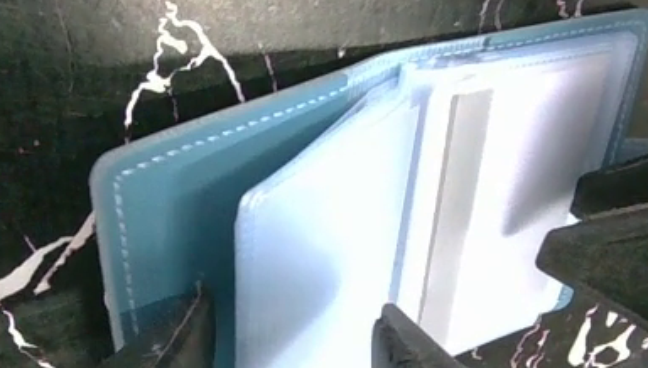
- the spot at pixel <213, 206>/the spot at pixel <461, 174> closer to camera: The spot at pixel <213, 206>.
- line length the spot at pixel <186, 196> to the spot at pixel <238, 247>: 1.3 cm.
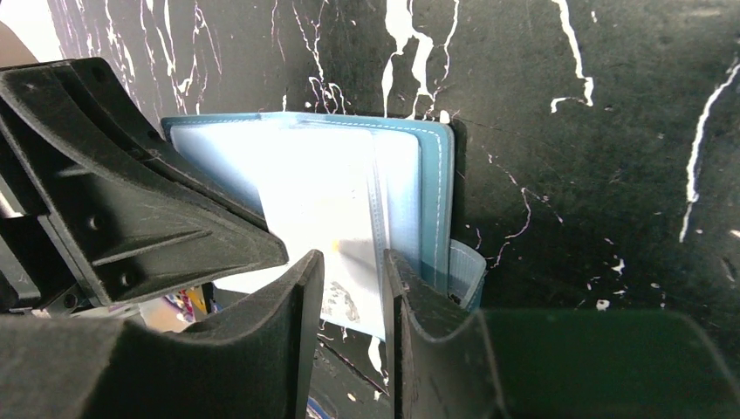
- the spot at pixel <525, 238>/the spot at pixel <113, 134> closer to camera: The spot at pixel <525, 238>.
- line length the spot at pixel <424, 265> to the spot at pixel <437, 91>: 6.1 cm.
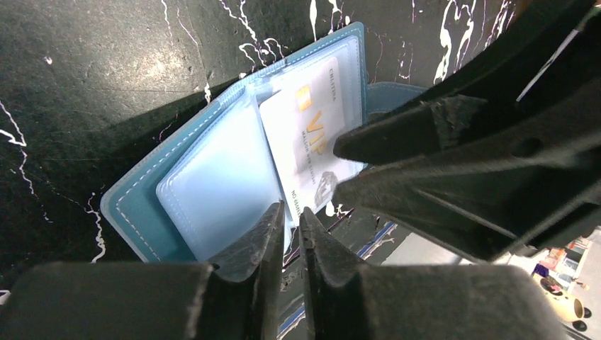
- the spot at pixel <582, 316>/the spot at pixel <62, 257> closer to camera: The spot at pixel <62, 257>.
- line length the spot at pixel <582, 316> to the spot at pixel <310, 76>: 315.1 cm.
